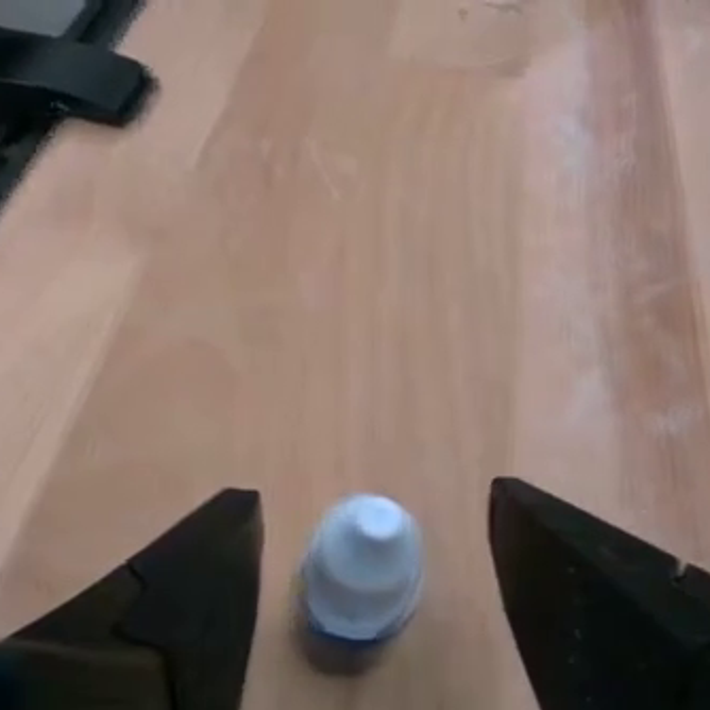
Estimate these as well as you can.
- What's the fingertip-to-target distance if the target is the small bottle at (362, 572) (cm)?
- Distance is 2.2 centimetres.
